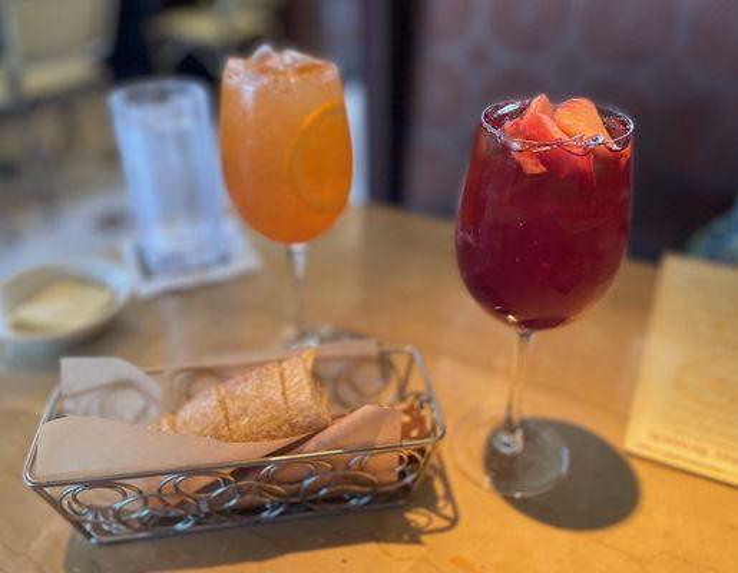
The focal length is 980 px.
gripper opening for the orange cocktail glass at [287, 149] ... 8 cm
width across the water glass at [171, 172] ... 8 cm
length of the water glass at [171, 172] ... 16 cm
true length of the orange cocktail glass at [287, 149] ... 19 cm
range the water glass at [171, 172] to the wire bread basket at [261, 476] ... 38 cm
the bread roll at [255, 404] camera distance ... 55 cm
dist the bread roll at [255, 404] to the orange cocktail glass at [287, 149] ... 17 cm
